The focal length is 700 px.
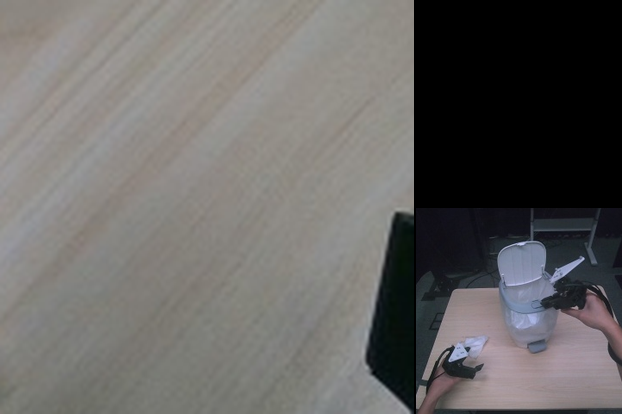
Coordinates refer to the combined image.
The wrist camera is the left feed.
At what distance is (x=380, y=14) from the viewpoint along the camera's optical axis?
19.2 cm

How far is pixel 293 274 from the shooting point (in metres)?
0.150

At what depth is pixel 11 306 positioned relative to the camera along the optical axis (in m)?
0.138

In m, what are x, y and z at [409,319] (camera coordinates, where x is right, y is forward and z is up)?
(0.023, 0.091, -0.013)

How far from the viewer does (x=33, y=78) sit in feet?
0.557

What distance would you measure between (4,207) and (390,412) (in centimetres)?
8.5

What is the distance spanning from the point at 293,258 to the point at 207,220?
19 mm

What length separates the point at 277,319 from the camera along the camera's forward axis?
0.472ft

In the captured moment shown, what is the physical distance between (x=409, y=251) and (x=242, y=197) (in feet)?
0.228

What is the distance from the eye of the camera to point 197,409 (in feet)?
0.434

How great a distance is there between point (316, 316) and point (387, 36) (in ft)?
0.261

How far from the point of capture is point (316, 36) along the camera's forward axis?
0.609ft

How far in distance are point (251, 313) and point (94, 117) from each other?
2.31 inches

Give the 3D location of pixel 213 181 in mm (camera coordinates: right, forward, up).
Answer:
(1, 159, 6)

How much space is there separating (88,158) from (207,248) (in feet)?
0.112

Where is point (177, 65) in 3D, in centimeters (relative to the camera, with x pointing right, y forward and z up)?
(-0.8, 17.6, 3.5)

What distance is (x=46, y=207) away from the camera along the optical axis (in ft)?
0.495

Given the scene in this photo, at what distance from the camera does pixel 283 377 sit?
5.43 inches
